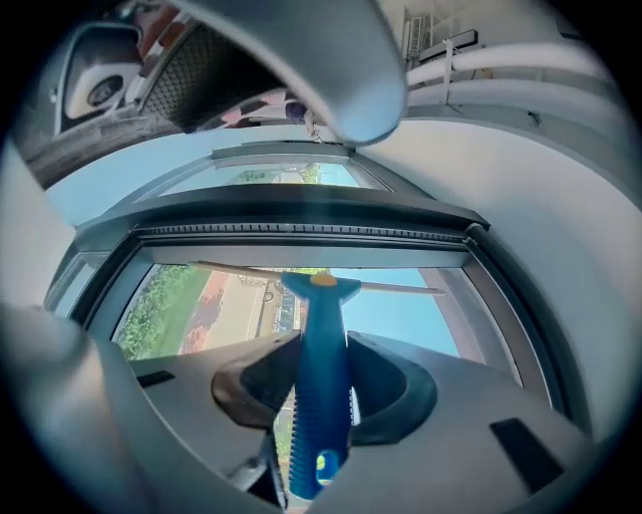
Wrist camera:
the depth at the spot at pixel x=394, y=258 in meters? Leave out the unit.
0.269
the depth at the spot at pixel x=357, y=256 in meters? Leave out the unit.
0.259
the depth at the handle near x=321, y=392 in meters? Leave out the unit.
0.079
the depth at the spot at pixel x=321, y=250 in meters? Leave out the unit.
0.245
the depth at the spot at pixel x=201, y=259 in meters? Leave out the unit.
0.236
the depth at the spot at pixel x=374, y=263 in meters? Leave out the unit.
0.273
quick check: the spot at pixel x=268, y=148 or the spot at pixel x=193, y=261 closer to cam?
spot at pixel x=193, y=261
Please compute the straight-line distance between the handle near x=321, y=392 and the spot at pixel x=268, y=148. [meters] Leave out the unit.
2.027
